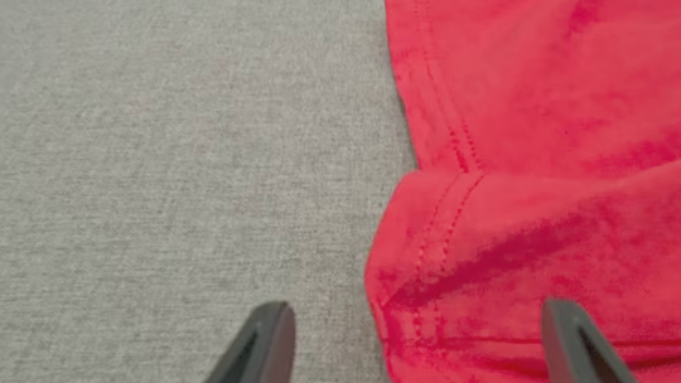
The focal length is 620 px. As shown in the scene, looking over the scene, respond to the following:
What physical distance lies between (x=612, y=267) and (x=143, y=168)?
0.142 metres

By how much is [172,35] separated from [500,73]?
0.461 feet

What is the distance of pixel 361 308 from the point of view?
0.152 metres

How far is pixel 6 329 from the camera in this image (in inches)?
6.36

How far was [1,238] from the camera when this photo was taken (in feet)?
0.613

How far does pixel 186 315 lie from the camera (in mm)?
157

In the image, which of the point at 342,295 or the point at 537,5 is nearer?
the point at 342,295

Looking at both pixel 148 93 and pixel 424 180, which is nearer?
pixel 424 180

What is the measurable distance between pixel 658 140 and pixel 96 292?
160 millimetres

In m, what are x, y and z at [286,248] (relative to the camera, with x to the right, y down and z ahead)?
(-0.014, 0.016, 0.170)

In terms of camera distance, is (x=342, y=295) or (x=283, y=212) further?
(x=283, y=212)

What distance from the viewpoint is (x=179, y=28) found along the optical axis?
0.278 metres

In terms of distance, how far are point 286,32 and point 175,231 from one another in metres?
0.117

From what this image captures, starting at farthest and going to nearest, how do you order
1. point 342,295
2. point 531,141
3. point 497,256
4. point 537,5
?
1. point 537,5
2. point 531,141
3. point 342,295
4. point 497,256

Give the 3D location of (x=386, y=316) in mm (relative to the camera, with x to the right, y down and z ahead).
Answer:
(10, 28, 134)

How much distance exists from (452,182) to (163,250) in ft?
0.263

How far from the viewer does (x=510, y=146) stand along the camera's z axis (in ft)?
0.587

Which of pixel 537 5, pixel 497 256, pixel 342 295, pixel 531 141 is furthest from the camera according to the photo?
pixel 537 5

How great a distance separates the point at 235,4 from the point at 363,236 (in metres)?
0.165

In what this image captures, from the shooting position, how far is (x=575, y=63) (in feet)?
0.681

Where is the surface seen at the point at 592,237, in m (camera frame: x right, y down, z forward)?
(0.057, 0.010, 0.135)

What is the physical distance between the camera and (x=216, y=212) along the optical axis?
0.184 meters

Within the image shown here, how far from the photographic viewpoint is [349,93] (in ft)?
0.735
